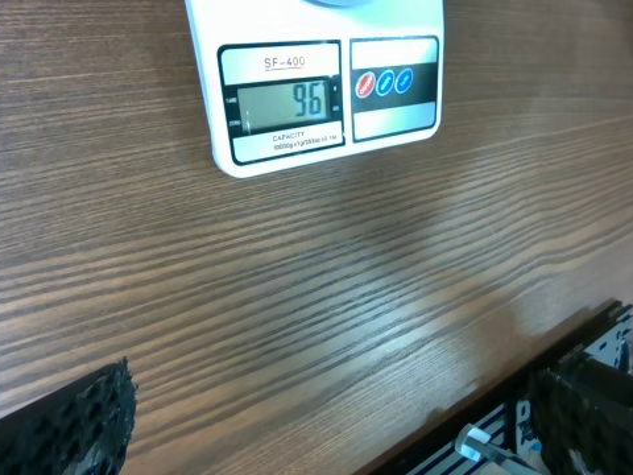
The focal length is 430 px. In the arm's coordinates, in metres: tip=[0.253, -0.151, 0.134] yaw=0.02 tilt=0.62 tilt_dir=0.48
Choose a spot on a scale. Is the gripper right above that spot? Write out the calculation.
Scale: pixel (314, 98)
Where the gripper would land: (184, 255)
Offset right in the picture ≈ 0.066 m
Offset up in the picture ≈ 0.080 m
Picture right, in the arm's axes = (cos(yaw), sin(yaw)) = (cos(0.02), sin(0.02)) = (1.000, 0.020)
Picture up, in the arm's axes = (-sin(yaw), cos(yaw)) = (-0.020, 1.000)
Move = offset right * picture right + offset up * picture up = 0.066 * (1.000, 0.020) + 0.080 * (-0.020, 1.000) = (0.064, 0.081) m
Target = tip + move = (0.253, -0.151) + (0.064, 0.081) = (0.317, -0.070) m
Length of the move = sqrt(0.064^2 + 0.081^2) = 0.103 m
Lined up (within 0.02 m)? 0.103 >= 0.02, so no
